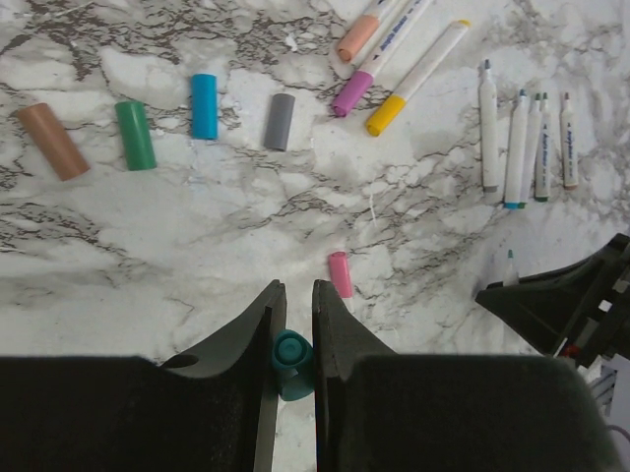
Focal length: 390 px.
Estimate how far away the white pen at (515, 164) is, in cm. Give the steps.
Actual size ≈ 11.1 cm
Endpoints: (511, 209), (522, 89)
Size in the image = √((522 - 511)² + (209 - 89)²) = 121 px
Distance from the camera = focal length × actual size / size in the image = 390 × 11.1 / 121 = 35.8 cm
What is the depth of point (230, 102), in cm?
20.4
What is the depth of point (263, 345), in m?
0.090
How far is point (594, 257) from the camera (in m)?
0.284
